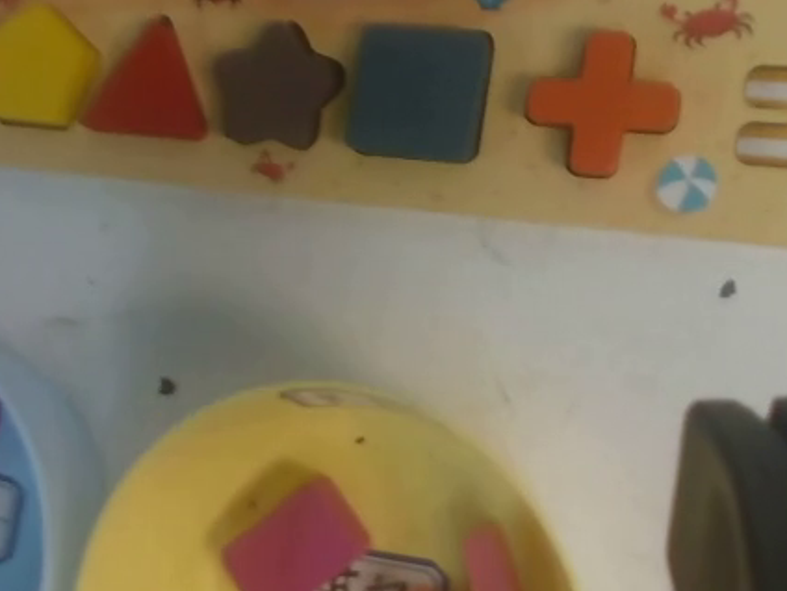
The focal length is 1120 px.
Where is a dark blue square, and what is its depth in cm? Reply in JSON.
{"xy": [420, 90], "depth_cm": 28.4}
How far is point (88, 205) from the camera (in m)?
0.33
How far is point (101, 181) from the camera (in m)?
0.32
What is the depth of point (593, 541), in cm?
27.3
